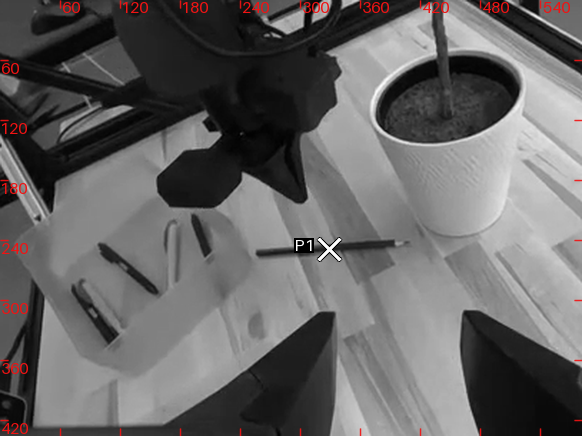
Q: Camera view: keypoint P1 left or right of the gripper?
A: From what I can see, left.
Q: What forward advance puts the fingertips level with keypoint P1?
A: It's 14.9 inches.
